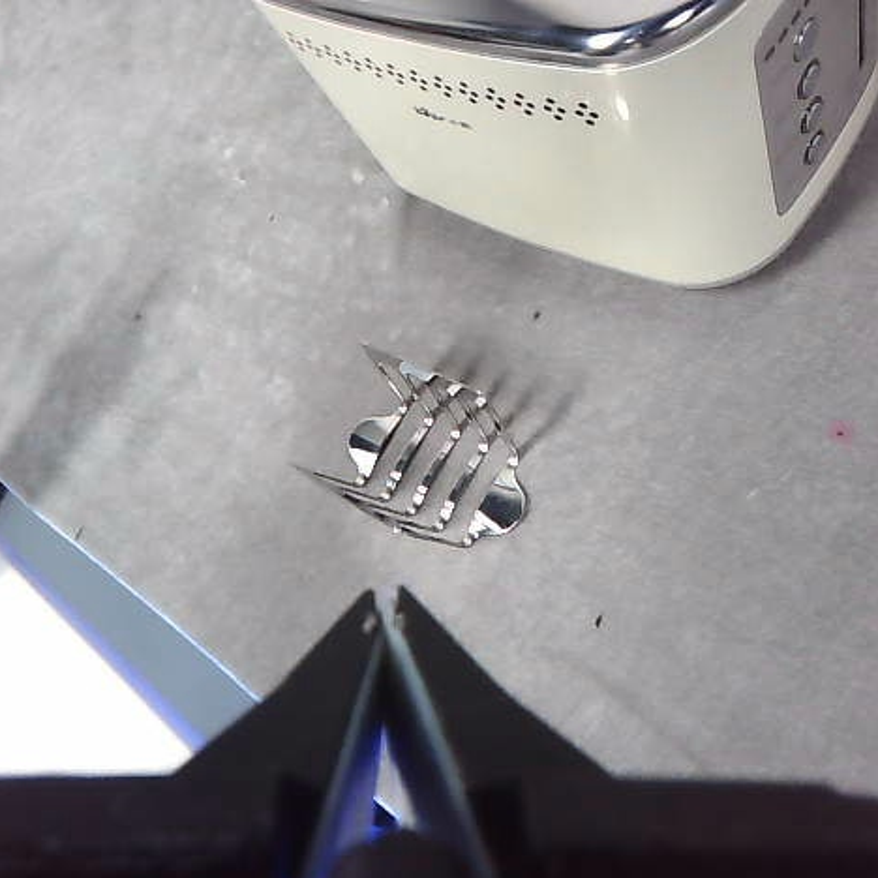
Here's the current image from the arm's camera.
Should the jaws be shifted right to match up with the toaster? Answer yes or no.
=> yes
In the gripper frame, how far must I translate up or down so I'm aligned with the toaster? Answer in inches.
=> up: 2.6 in
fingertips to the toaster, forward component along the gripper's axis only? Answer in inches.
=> 8.6 in
